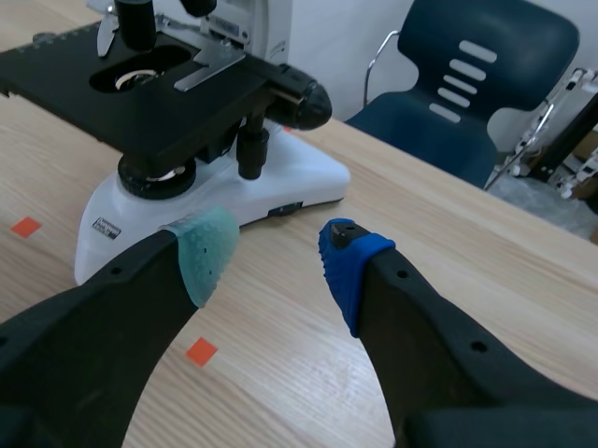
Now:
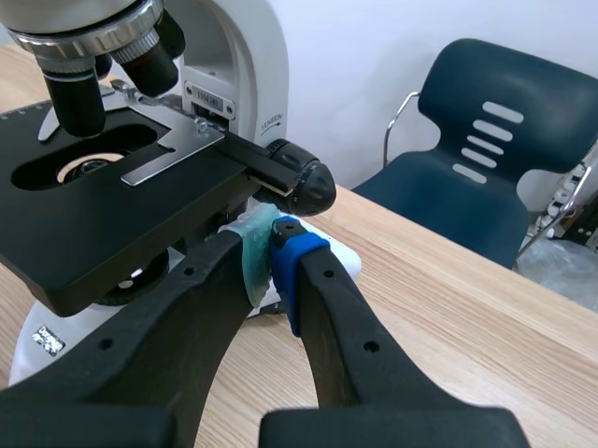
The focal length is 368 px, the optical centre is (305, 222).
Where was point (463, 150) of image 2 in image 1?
[440, 90]
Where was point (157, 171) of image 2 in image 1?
[200, 81]
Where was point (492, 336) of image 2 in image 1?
[458, 235]
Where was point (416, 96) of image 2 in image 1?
[396, 35]
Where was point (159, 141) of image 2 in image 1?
[194, 59]
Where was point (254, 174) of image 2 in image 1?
[273, 85]
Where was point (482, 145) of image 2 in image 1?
[457, 84]
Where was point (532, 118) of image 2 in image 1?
[504, 57]
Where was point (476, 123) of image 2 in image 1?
[452, 63]
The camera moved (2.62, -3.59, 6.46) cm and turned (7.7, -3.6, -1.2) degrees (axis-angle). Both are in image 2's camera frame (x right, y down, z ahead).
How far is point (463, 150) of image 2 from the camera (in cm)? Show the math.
Match in image 1: (440, 90)
Lens distortion: small
Corrected for the turn = (440, 90) rotated by (-7.7, 3.6, 1.2) degrees = (463, 144)
Parallax in y = 144 − 150 = -6 px, too small to triangulate
Estimated depth ≈ 111.7 cm
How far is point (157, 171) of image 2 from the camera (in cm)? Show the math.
Match in image 1: (200, 81)
Lens distortion: small
Corrected for the turn = (200, 81) rotated by (-7.7, 3.6, 1.2) degrees = (231, 135)
Parallax in x = 231 − 157 = 74 px
Pixels from centre = 231 − 305 = -74 px
Depth = (focal length × move right − pixels from centre × move ahead) / parallax = (368 × 2.62 − (-74) × 6.46) / 74 = (964.16 − (-478.04)) / 74 = 1442.2 / 74 = 19.5 cm
